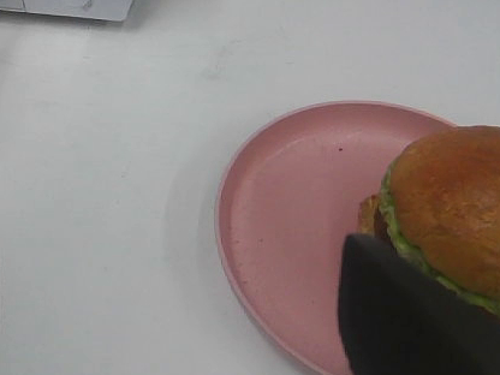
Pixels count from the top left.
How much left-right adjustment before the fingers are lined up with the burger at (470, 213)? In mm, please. My estimate is 156 mm right.
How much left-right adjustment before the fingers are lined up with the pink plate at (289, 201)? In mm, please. My estimate is 87 mm right.
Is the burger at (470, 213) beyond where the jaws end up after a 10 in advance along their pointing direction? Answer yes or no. No
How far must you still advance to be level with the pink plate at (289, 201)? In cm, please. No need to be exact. Something like 26 cm.
